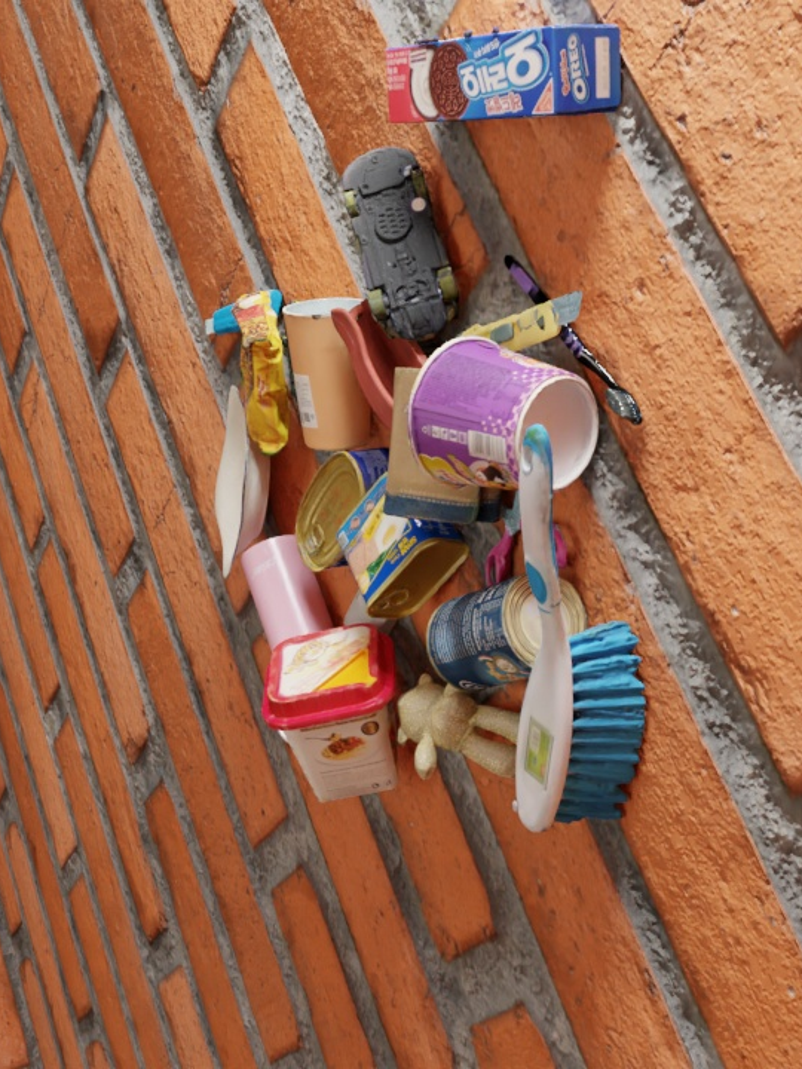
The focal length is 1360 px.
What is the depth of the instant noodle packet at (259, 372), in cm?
129.4
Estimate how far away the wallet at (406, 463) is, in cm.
103.4
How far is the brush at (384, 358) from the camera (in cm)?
110.0
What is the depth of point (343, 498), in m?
1.20
